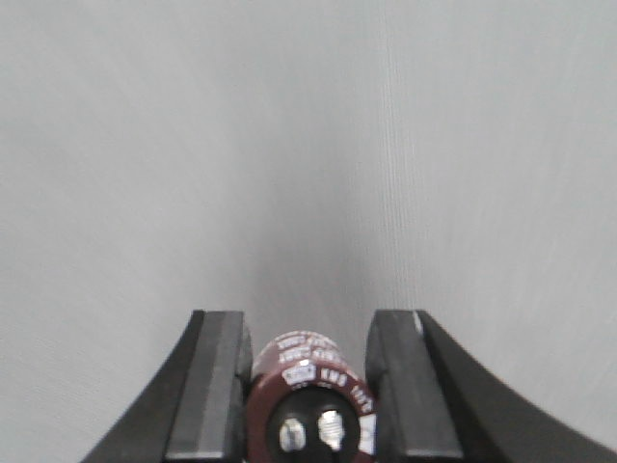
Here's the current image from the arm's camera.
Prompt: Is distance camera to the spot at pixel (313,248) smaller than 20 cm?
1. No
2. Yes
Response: 1.

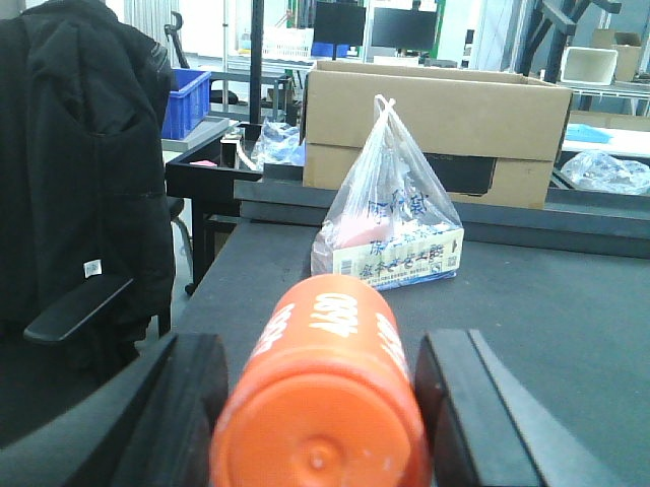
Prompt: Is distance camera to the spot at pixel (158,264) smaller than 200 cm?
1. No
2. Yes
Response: 2.

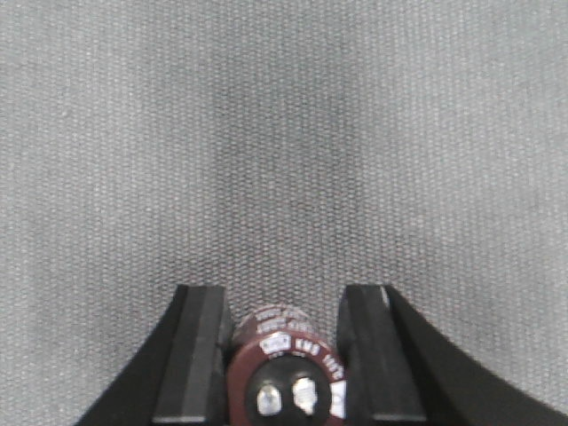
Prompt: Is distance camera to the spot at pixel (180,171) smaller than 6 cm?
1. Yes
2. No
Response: 2.

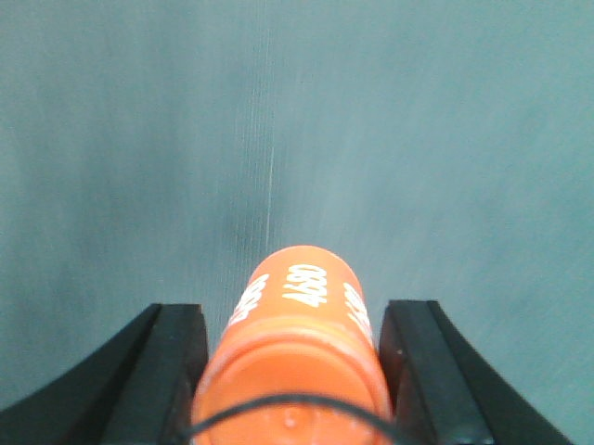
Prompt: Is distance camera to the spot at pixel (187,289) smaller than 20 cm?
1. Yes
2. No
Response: 2.

